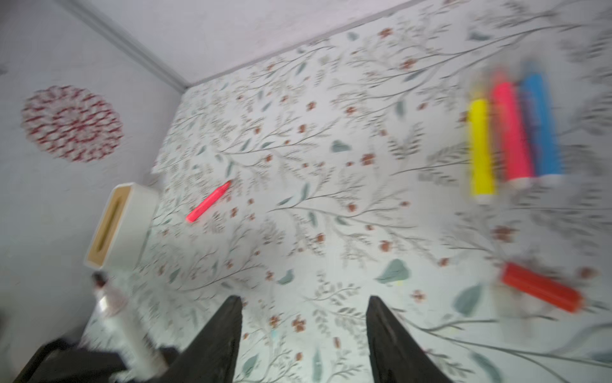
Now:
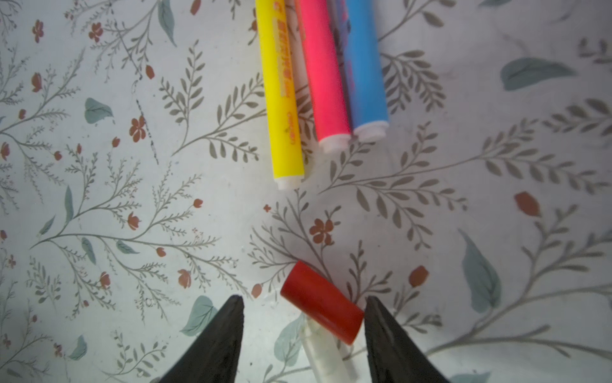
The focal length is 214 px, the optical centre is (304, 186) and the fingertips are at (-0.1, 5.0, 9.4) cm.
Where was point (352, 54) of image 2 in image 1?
[537, 140]
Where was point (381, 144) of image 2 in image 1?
[554, 189]
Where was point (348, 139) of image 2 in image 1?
[534, 182]
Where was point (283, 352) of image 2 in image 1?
[461, 307]
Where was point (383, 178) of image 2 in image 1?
[555, 209]
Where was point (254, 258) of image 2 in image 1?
[444, 242]
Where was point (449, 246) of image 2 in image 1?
out of view
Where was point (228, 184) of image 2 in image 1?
[430, 196]
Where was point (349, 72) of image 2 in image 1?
[534, 148]
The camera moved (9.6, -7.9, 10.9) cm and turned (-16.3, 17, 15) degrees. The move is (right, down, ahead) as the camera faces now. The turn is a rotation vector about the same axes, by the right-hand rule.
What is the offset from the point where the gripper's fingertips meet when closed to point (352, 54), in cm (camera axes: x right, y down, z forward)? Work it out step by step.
Same point in image 1: (537, 140)
Lens distortion: small
With the camera's turn undone = (537, 140) rotated by (16.3, -17, -15) degrees = (426, 42)
Disparity in x = 426 − 352 = 74 px
Pixels from centre = 426 − 304 = 122 px
Depth = (focal length × move right − pixels from centre × move ahead) ÷ disparity = (214 × 9.6 − 122 × 10.9) ÷ 74 = (2054.4 − 1329.8) ÷ 74 = 724.6 ÷ 74 = 9.8 cm
Right of the camera ≈ 2.2 cm
Down from the camera ≈ -5.6 cm
From the fingertips = (right, down, depth) − fingertips = (2.2, -5.6, 9.8) − (-0.1, 5.0, 9.4) = (2.3, -10.6, 0.4) cm
Is that point where the fingertips would close? no
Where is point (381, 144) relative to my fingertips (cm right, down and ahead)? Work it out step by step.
Same point in image 1: (554, 189)
Lens distortion: small
With the camera's turn undone = (554, 189) rotated by (16.3, -17, -15) degrees = (438, 86)
Disparity in y = 86 − 144 = -58 px
Pixels from centre = 86 − 186 = -100 px
Depth = (focal length × move down − pixels from centre × move ahead) ÷ disparity = (214 × (-7.9) − (-100) × 10.9) ÷ (-58) = (-1690.6 − (-1090)) ÷ (-58) = -600.6 ÷ (-58) = 10.4 cm
Right of the camera = (x − centre x) × depth ÷ focal length = (381 − 304) × 10.4 ÷ 214 = 3.7 cm
Down from the camera = (y − centre y) × depth ÷ focal length = (144 − 186) × 10.4 ÷ 214 = -2.0 cm
From the fingertips = (right, down, depth) − fingertips = (3.7, -2.0, 10.4) − (-0.1, 5.0, 9.4) = (3.8, -7.0, 1.0) cm
Is that point where the fingertips would close? no
